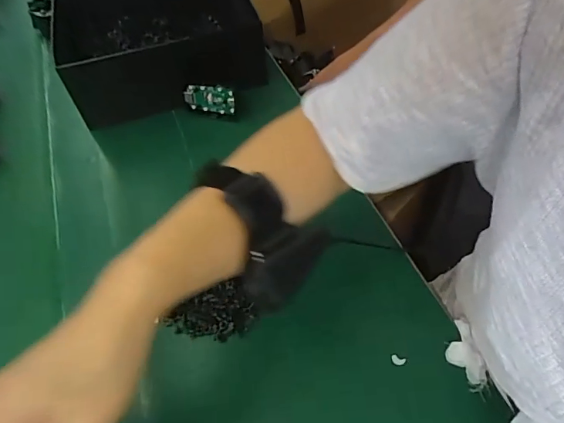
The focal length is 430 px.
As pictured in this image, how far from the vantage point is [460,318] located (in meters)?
0.348

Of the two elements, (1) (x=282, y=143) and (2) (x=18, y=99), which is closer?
(1) (x=282, y=143)

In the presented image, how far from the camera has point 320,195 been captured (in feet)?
1.055

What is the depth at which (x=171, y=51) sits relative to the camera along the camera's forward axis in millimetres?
490

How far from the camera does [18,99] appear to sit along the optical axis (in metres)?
0.595

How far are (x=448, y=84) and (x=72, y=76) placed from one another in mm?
401

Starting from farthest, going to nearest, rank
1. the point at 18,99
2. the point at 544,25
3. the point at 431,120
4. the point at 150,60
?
the point at 18,99 → the point at 150,60 → the point at 431,120 → the point at 544,25

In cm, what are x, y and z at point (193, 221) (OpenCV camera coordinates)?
(-5.2, 0.6, 25.9)

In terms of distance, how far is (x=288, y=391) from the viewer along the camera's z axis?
0.422 metres

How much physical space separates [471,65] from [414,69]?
0.032 metres

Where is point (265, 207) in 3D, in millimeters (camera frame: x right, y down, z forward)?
(-11, -3, 287)

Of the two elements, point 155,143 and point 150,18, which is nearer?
point 155,143

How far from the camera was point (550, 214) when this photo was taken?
0.184m

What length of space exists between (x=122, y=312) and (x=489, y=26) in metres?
0.232

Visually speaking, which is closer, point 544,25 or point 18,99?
point 544,25

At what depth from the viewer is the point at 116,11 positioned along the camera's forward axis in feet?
1.913

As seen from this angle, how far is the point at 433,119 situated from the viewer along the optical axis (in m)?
0.248

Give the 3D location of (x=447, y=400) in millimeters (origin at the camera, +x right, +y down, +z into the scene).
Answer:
(155, 176, 394)

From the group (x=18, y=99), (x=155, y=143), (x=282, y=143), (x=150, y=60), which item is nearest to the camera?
(x=282, y=143)

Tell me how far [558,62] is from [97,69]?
1.448 ft

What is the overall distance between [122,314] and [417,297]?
30.8cm

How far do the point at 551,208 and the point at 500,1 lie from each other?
97 millimetres

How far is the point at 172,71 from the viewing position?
20.02 inches
